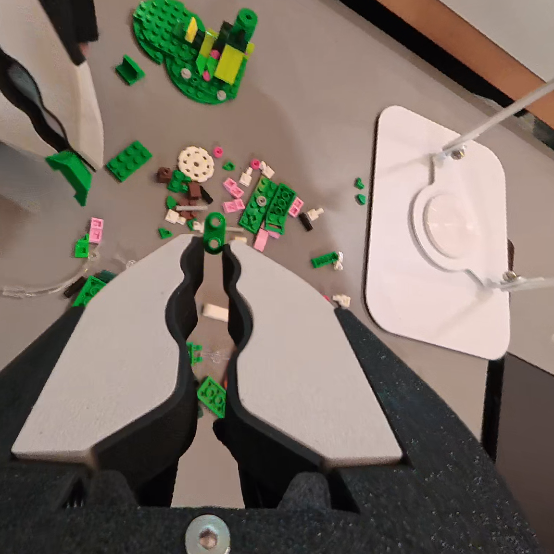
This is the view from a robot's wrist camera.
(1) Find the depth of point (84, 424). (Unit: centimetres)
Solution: 6.2 centimetres
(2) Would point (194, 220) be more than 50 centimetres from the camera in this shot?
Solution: nope
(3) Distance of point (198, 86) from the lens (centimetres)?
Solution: 29.9 centimetres
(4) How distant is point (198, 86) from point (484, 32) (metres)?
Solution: 0.302 metres
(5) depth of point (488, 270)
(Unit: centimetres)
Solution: 41.7 centimetres
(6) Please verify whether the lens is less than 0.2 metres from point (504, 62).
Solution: nope
